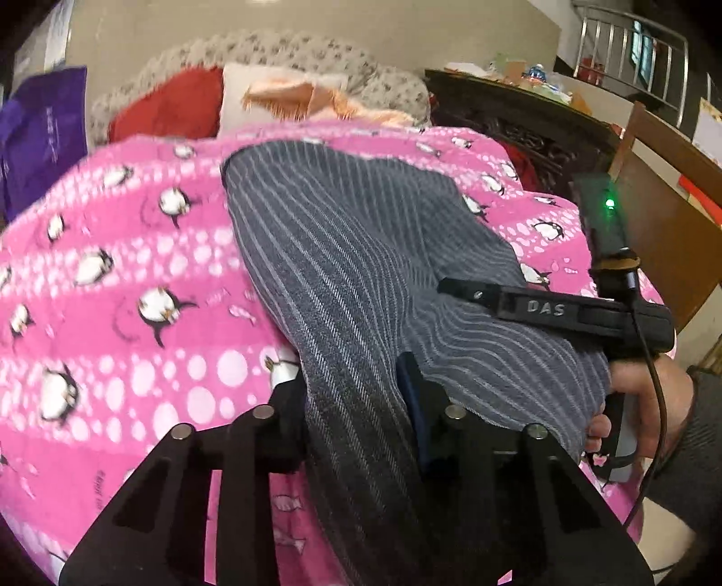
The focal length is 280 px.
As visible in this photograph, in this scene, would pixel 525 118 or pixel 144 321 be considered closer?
pixel 144 321

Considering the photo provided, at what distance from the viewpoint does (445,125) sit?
103.1cm

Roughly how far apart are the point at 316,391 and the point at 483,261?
6.46 inches

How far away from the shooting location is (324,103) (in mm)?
599

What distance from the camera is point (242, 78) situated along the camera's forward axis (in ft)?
1.889

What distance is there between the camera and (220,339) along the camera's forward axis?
0.159 metres

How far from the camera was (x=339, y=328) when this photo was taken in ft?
0.407

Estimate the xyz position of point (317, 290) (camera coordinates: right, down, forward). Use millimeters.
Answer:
(-19, -2, 133)

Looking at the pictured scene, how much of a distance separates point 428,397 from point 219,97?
0.909 m

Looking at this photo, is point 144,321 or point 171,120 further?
point 171,120

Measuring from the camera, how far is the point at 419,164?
14.03 inches

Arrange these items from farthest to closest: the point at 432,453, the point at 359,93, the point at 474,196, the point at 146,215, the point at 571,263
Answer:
the point at 359,93
the point at 474,196
the point at 571,263
the point at 146,215
the point at 432,453

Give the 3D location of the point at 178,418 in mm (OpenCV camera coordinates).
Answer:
(-97, 67, 116)

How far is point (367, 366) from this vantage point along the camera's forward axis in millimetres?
114

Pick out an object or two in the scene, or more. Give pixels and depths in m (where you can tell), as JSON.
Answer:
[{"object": "pink penguin-print blanket", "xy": [113, 280]}, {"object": "dark carved wooden table", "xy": [518, 117], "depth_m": 0.677}, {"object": "orange fringed cloth", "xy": [289, 97], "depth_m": 0.571}]

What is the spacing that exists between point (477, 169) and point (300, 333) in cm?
44.0

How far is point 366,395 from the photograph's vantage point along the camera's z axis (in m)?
0.106

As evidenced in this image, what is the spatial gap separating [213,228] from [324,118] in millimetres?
552
